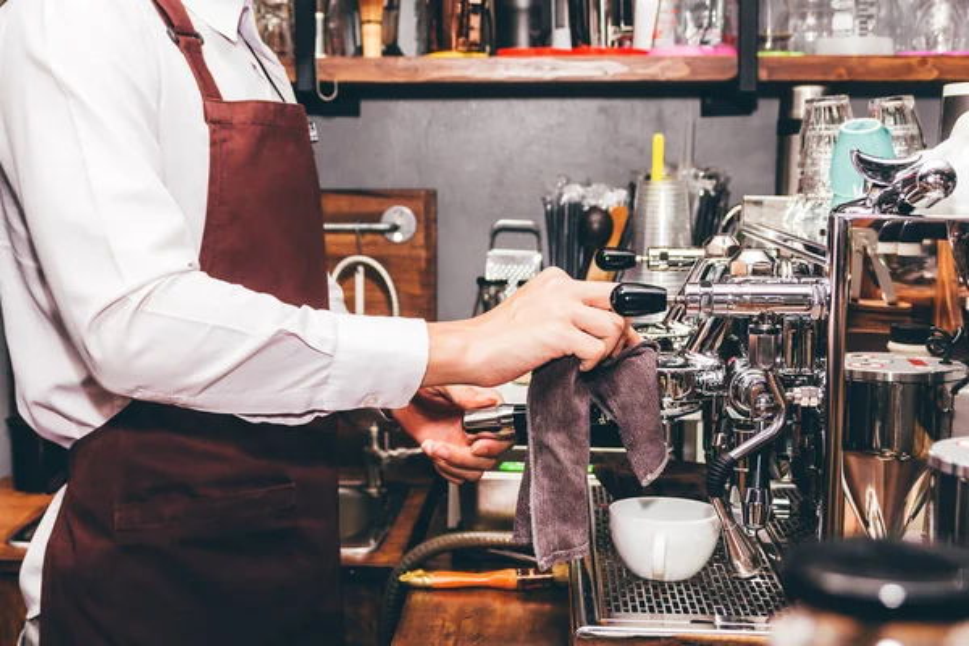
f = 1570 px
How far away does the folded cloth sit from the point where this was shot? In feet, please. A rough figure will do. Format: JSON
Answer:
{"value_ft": 4}
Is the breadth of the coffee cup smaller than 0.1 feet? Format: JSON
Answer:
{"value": false}
